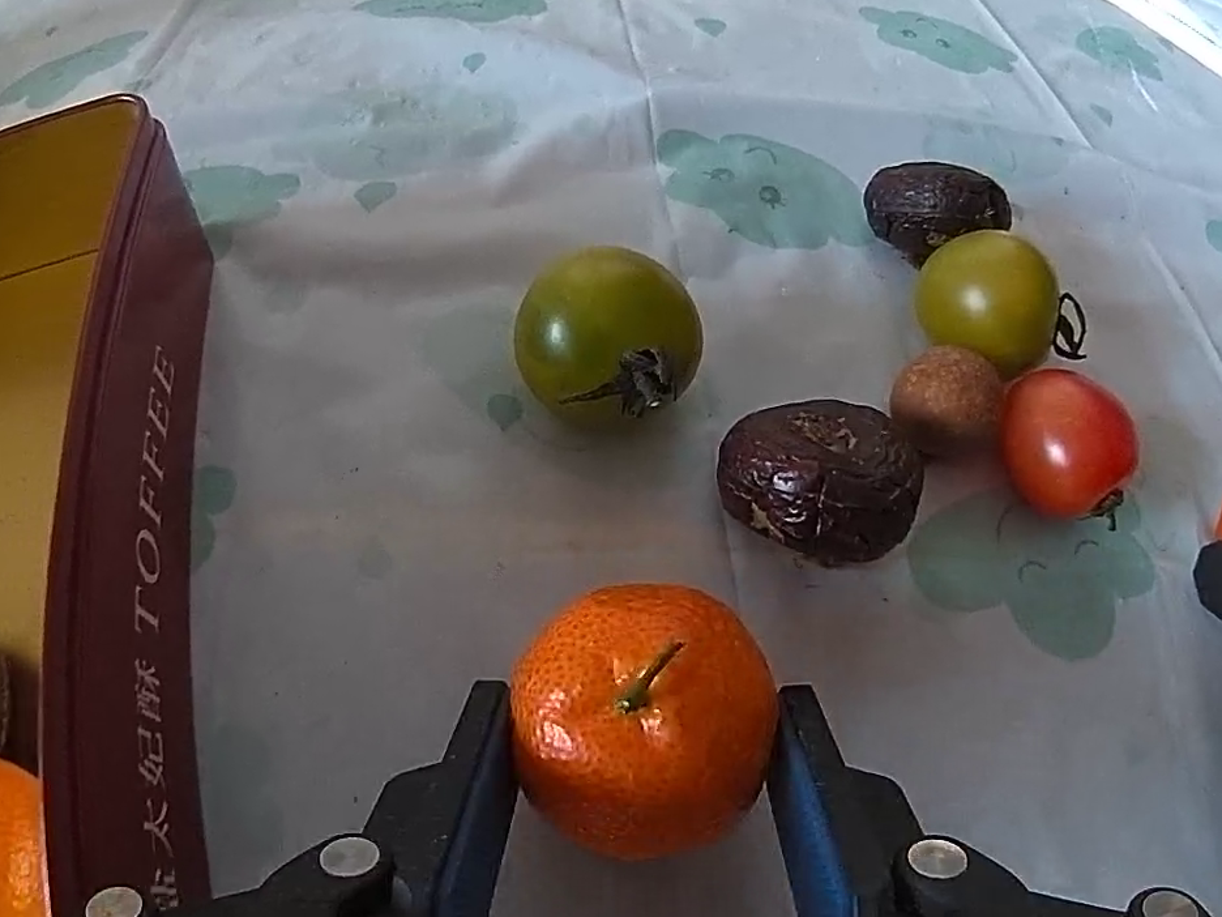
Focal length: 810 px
1. Camera's view: is leftward or rightward the way to push the orange mandarin at pixel (644, 716) so it ends up touching the red tomato at pixel (1071, 442)?
rightward
2. If the photo were rotated 180 degrees, would the orange mandarin at pixel (644, 716) be to the right or left of the small brown fruit at pixel (947, 399)?
right
3. Nudging the small brown fruit at pixel (947, 399) so it sits nearer the image's vertical centre line means moving it which way, left or right?
left
